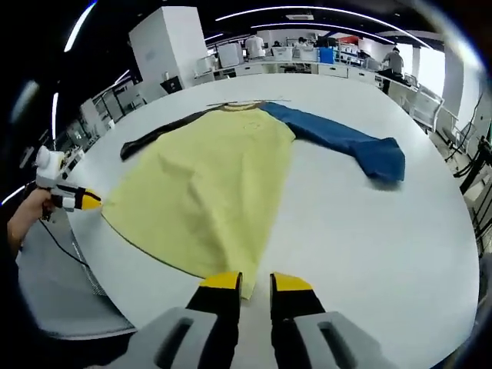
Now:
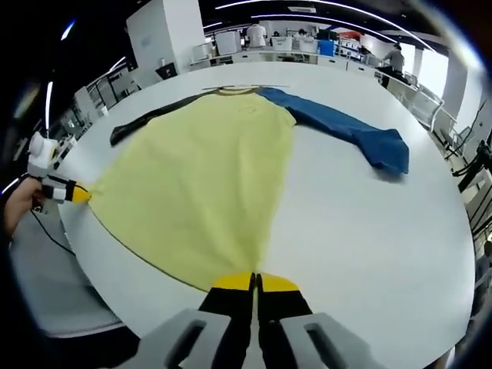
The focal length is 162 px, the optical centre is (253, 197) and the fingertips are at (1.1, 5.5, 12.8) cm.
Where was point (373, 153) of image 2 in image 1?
[368, 163]
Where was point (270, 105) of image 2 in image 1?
[272, 120]
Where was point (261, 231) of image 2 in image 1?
[262, 237]
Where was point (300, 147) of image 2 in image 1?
[299, 160]
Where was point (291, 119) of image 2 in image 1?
[291, 134]
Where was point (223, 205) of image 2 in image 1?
[228, 215]
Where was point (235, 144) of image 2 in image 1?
[240, 158]
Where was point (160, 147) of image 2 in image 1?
[170, 163]
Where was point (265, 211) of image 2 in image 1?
[266, 219]
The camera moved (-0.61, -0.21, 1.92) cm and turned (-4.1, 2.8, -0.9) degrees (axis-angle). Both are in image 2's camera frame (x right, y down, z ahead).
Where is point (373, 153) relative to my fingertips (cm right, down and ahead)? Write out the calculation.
Match in image 1: (368, 163)
Lens distortion: too large to triangulate
Depth ≈ 17.5 cm
Right of the camera ≈ 16.8 cm
Down from the camera ≈ -6.1 cm
From the fingertips = (right, down, depth) - fingertips = (16.8, -6.1, 17.5) - (1.1, 5.5, 12.8) = (15.7, -11.6, 4.7) cm
Between the fingers? no
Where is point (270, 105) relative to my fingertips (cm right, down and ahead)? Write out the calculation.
Match in image 1: (272, 120)
Lens distortion: too large to triangulate
Depth ≈ 26.4 cm
Right of the camera ≈ 3.3 cm
Down from the camera ≈ -16.9 cm
From the fingertips = (right, down, depth) - fingertips = (3.3, -16.9, 26.4) - (1.1, 5.5, 12.8) = (2.2, -22.4, 13.6) cm
Between the fingers? no
